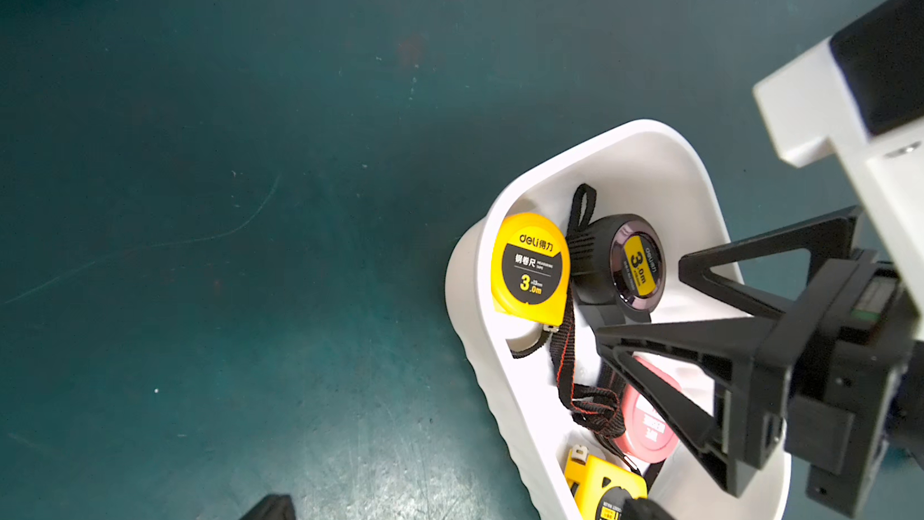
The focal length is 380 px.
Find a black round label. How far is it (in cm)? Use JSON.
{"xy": [529, 269], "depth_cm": 19.9}
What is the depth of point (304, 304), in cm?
17.8
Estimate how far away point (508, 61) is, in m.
0.23
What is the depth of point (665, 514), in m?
0.09
